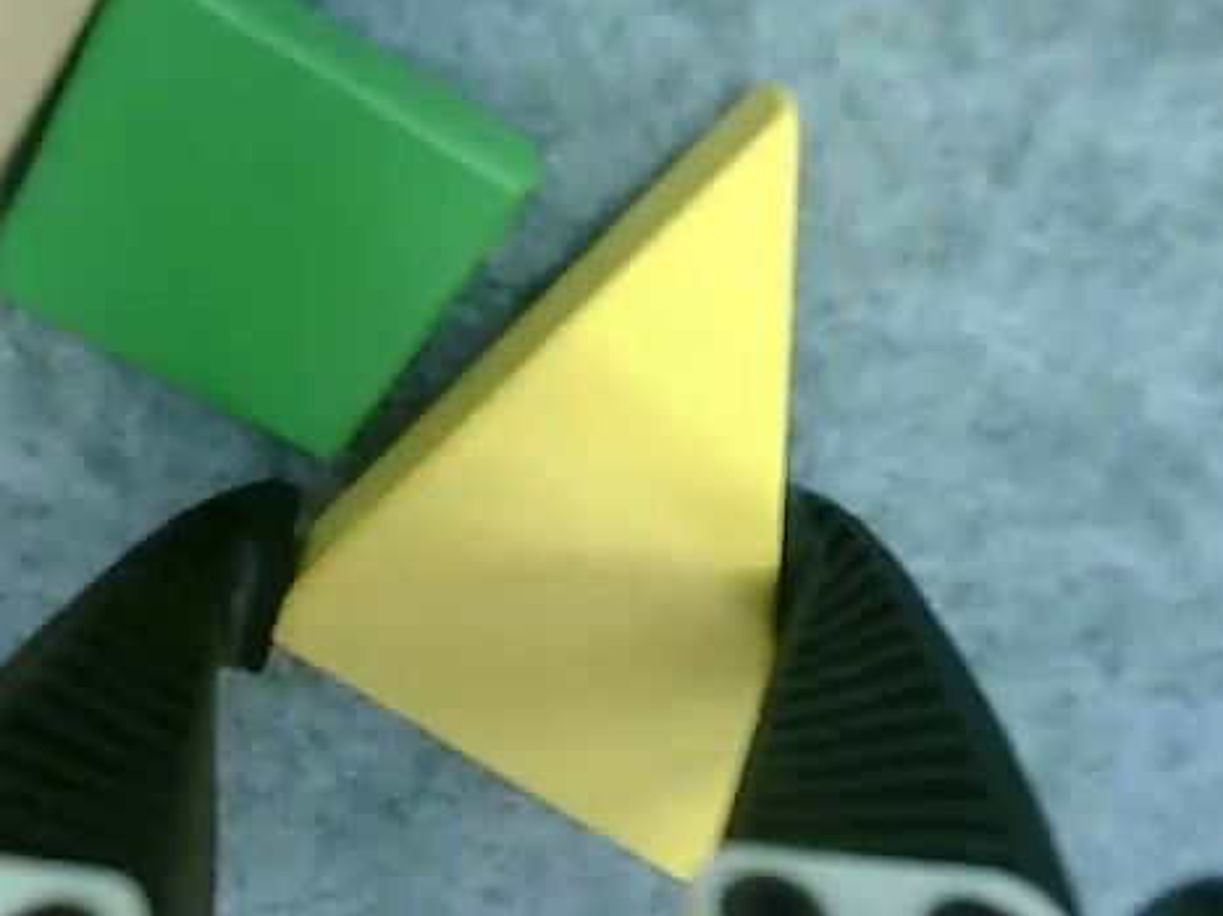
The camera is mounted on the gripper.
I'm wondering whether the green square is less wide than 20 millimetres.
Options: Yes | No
No
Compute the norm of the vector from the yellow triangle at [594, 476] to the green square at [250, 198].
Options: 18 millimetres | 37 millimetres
37 millimetres
